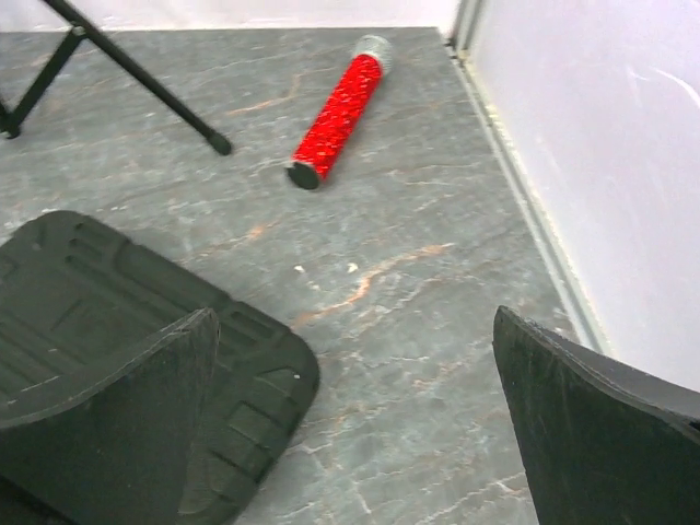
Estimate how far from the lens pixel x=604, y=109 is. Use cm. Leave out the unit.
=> 41.6
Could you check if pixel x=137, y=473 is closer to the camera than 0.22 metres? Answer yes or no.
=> yes
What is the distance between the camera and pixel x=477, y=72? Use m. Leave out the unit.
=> 0.641
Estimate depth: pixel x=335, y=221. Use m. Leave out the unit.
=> 0.454
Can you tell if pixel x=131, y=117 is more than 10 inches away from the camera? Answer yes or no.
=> yes
